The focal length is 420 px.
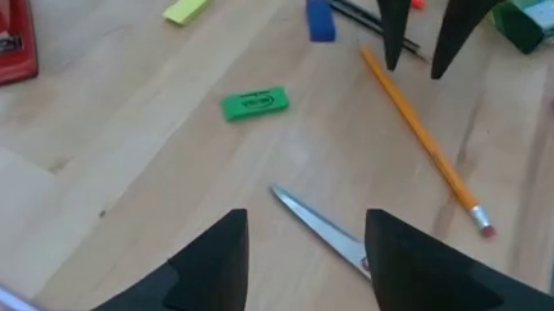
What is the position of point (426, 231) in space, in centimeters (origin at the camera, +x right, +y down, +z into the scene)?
(9.6, 4.9, 26.7)

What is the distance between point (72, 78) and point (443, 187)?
0.946 ft

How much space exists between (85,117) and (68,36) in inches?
3.63

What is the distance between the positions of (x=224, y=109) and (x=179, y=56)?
0.232 feet

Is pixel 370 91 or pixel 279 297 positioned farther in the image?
pixel 370 91

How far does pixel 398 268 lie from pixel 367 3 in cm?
35.6

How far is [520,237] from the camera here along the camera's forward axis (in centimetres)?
26.8

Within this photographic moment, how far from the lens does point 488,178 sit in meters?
0.29

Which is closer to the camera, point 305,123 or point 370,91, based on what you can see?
point 305,123

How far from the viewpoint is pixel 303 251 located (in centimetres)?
25.4

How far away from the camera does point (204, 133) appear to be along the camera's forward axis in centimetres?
29.8

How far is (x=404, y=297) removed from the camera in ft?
0.27

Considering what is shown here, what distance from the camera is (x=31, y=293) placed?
0.754 ft

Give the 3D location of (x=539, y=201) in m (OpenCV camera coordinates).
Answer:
(0.180, 0.032, 0.284)

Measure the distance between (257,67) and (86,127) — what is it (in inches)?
5.47

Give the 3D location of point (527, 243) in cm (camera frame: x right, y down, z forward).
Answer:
(16.1, 5.7, 26.6)

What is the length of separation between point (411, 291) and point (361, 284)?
0.17 meters

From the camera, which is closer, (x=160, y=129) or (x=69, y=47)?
(x=160, y=129)

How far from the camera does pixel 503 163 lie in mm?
299

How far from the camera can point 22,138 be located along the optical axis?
0.941ft

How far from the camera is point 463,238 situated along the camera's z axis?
265mm

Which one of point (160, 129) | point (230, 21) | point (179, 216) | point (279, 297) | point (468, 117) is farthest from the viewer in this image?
point (230, 21)

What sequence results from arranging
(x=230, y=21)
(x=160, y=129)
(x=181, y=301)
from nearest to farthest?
(x=181, y=301)
(x=160, y=129)
(x=230, y=21)
